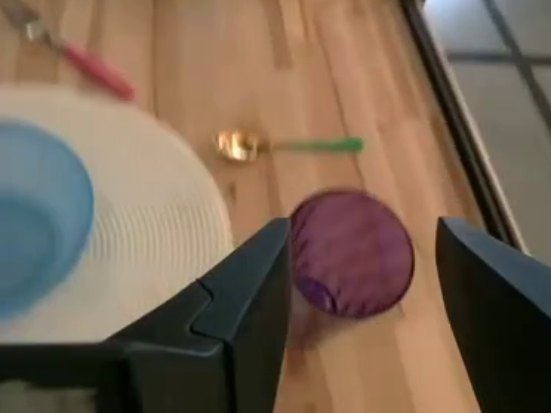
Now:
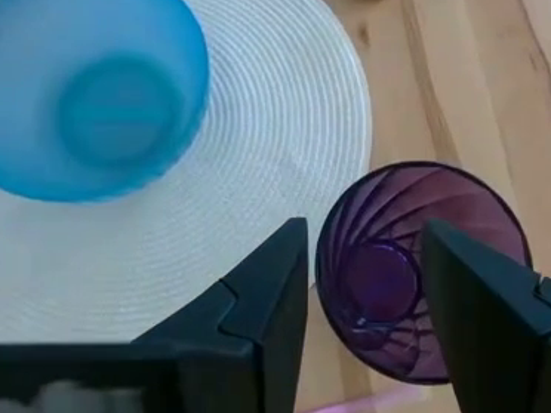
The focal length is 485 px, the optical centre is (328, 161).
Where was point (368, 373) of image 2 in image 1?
out of view
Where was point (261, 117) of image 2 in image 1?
[135, 257]
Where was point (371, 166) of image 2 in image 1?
hidden
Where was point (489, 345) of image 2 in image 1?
on the gripper
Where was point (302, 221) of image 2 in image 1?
on the gripper
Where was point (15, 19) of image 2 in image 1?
out of view
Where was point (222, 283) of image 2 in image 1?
on the gripper
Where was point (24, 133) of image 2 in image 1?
out of view
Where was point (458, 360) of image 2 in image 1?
on the gripper
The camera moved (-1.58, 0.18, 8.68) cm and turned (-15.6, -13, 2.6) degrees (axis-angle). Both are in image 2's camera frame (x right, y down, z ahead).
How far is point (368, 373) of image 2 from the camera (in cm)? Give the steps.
Match in image 1: out of view, so can't triangulate
Depth by eye ≈ 32.9 cm
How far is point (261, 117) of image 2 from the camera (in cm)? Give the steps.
Match in image 1: (135, 257)
Lens distortion: small
Corrected for the turn = (135, 257) rotated by (15.6, 13, -2.6) degrees = (258, 127)
Parallax in y = 127 - 117 = 10 px
Pixels from centre = 127 - 161 = -34 px
Depth = (focal length · move down - pixels from centre · move ahead) / parallax = (485 · 0.18 - (-34) · 8.68) / 10 = (87.3 - (-295.12)) / 10 = 382.42 / 10 = 38.2 cm
